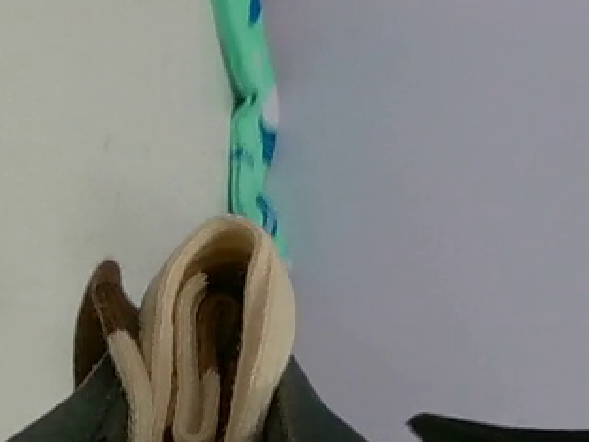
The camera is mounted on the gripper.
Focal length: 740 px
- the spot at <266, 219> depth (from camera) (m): 0.723
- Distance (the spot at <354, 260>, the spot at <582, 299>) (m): 0.216
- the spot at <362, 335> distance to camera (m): 0.736
